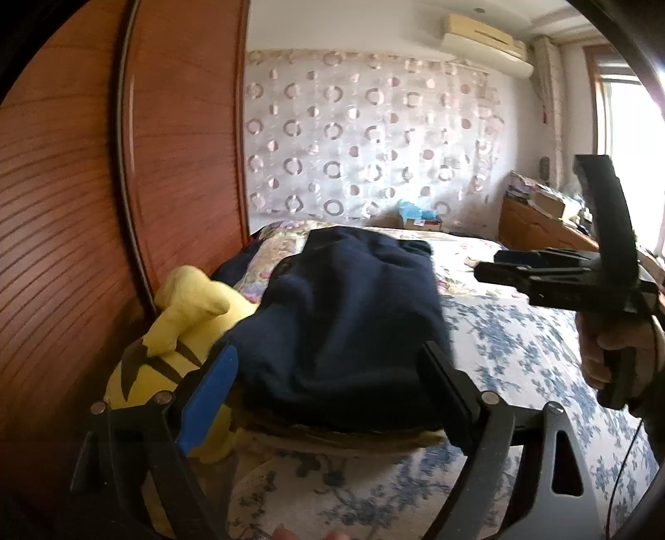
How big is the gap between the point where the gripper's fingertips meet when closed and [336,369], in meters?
0.021

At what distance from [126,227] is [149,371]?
33.5 centimetres

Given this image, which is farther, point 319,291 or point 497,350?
point 497,350

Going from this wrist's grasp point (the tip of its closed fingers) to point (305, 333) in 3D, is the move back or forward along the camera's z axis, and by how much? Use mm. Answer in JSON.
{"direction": "forward", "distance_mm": 39}

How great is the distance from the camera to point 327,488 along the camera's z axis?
137 mm

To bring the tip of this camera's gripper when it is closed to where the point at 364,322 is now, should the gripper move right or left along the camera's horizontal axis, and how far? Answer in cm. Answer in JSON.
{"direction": "right", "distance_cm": 2.8}

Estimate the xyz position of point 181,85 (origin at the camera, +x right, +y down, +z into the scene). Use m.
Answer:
(-0.404, -0.550, 0.482)

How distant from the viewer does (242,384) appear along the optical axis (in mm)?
134

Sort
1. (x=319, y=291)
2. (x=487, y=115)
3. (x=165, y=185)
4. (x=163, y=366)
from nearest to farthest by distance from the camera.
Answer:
(x=319, y=291) < (x=163, y=366) < (x=165, y=185) < (x=487, y=115)

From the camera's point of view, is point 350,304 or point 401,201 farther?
point 401,201

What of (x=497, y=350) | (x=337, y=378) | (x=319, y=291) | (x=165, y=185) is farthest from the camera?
(x=165, y=185)

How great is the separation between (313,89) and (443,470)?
2056 millimetres

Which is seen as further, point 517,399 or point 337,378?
point 517,399

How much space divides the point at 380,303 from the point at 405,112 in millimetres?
1932

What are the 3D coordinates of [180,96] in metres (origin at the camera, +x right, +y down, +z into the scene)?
(-0.406, -0.517, 0.495)

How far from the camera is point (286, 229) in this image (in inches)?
48.04

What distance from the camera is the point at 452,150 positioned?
164.6cm

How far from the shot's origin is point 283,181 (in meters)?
1.885

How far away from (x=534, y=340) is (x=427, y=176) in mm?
1851

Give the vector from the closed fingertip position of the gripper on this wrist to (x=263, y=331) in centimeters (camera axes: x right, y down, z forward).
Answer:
(-3.9, -0.3, 3.0)

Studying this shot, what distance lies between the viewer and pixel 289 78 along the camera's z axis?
144.6cm

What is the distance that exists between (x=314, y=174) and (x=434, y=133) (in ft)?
3.261

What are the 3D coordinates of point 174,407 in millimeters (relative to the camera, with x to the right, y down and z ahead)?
(-47, 39, 63)

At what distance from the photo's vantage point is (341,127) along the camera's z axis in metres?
1.646

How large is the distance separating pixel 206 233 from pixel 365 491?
2.796ft

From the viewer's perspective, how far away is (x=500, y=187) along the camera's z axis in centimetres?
173.7

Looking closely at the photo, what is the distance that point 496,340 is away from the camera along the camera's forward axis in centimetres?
26.1
